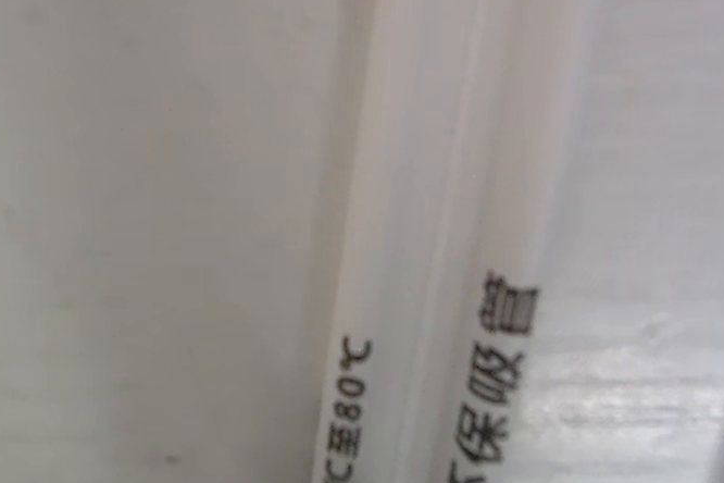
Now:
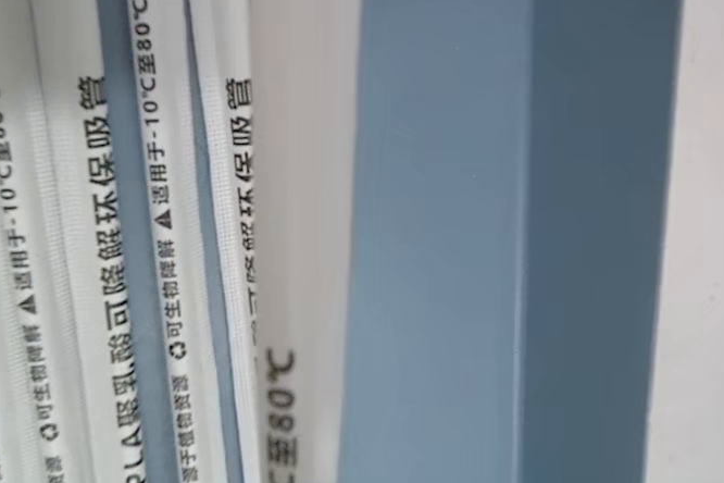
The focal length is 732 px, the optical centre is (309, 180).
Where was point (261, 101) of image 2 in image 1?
moved
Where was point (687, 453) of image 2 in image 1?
out of view
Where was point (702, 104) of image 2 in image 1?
out of view
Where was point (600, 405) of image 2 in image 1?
out of view
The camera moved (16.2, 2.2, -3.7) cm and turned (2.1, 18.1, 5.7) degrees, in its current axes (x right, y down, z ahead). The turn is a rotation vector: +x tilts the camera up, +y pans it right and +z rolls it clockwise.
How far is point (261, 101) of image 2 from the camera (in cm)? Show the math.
Same point in image 1: it moved, so can't triangulate
Estimated depth ~ 7.8 cm
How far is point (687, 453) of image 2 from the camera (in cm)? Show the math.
Same point in image 1: out of view, so can't triangulate
Estimated depth ~ 24.2 cm
